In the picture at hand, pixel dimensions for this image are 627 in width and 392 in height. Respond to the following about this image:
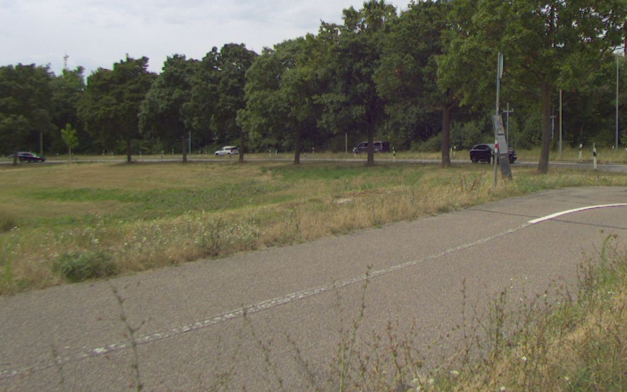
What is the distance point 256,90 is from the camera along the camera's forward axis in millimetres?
55245

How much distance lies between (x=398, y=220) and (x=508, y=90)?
21491 millimetres

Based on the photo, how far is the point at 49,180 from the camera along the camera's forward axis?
68389mm

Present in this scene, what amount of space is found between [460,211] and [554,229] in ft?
6.16

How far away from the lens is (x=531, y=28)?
21715mm

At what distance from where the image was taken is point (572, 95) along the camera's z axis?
46.3 metres

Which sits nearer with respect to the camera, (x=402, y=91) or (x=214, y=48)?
(x=402, y=91)

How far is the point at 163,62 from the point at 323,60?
3565cm

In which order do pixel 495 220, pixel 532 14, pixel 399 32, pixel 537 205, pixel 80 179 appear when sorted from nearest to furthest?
pixel 495 220 → pixel 537 205 → pixel 532 14 → pixel 399 32 → pixel 80 179

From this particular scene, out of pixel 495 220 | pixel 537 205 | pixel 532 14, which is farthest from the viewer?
pixel 532 14

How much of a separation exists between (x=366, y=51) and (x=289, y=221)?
34820 millimetres

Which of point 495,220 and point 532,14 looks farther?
point 532,14

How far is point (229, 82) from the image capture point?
207ft

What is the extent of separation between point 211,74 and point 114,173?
1626 centimetres

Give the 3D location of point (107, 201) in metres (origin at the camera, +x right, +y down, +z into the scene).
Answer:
(-15.31, 0.31, 44.71)

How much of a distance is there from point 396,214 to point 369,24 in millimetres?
38622

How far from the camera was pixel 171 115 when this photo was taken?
7374cm

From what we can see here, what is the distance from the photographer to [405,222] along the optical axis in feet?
28.1

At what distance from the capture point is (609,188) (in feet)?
53.5

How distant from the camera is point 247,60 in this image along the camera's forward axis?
6555 cm

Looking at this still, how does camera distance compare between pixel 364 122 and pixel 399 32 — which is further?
pixel 364 122

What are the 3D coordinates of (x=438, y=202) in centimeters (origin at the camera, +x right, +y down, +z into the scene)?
(227, 11, 1037)

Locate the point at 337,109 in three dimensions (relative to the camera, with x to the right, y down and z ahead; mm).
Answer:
(1819, -6119, 41898)
